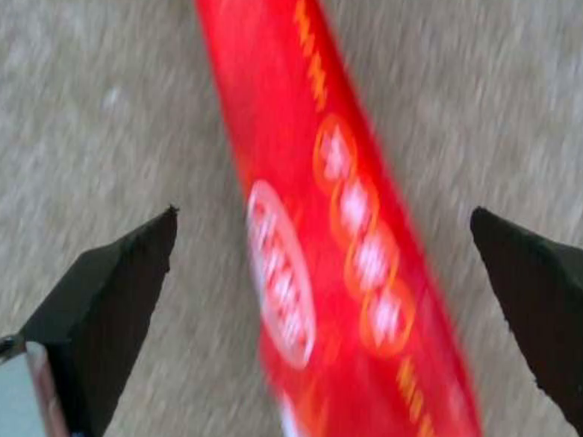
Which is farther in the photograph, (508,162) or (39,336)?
(508,162)

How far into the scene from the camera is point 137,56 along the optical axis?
0.484ft

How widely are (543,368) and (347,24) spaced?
11.1 centimetres

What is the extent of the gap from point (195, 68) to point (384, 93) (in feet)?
0.250

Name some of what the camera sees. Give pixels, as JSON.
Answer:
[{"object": "wrapper", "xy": [340, 254]}]

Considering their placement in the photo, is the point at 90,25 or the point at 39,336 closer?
the point at 39,336

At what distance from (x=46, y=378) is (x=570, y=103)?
18.4cm

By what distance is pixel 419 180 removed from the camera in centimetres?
14.5

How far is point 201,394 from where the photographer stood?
0.485 ft

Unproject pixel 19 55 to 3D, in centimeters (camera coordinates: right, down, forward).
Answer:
(-11.0, -5.0, 14.8)

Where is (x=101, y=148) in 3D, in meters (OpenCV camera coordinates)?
(-0.077, -0.021, 0.148)

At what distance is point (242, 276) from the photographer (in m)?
0.147

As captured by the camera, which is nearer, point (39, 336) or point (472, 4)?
point (39, 336)

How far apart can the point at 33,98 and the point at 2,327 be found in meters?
0.071

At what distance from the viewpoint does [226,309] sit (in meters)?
0.147

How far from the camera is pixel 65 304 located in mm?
78

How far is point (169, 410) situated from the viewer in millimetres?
148

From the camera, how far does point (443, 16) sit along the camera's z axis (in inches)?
5.69
